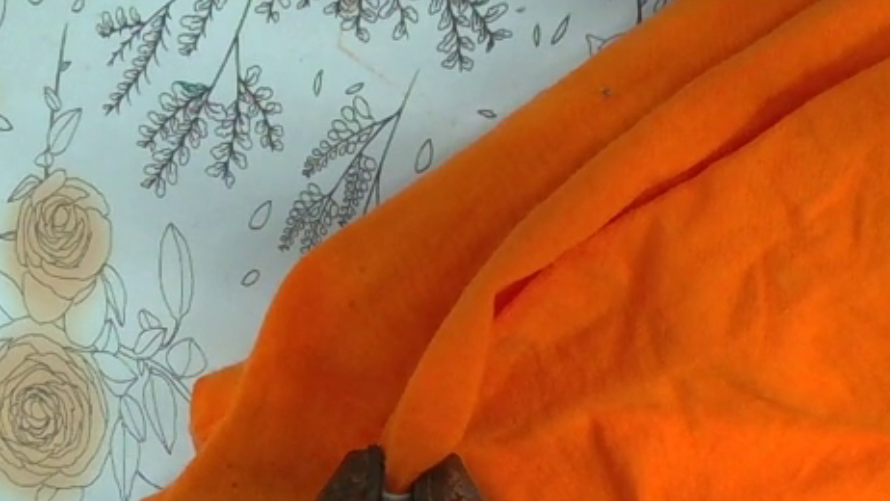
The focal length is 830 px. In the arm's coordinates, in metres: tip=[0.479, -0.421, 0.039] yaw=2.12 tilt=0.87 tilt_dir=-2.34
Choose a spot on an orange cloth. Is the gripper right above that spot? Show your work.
Orange cloth: pixel (794, 311)
Going straight down, the gripper lands at: (437, 456)
Offset right in the image ≈ 0.062 m
Offset up in the image ≈ 0.028 m
Image right, in the arm's axes = (cos(yaw), sin(yaw)) = (cos(2.12), sin(2.12)) = (-0.522, 0.853)
Image up, in the arm's axes = (-sin(yaw), cos(yaw)) = (-0.853, -0.522)
Move = offset right × image right + offset up × image up = 0.062 × (-0.522, 0.853) + 0.028 × (-0.853, -0.522) = (-0.056, 0.038) m
New position = tip + move = (0.479, -0.421) + (-0.056, 0.038) = (0.423, -0.383) m
Length of the move = √((-0.056)² + 0.038²) = 0.068 m
Lined up (within 0.02 m)? 0.068 ≥ 0.02, so no
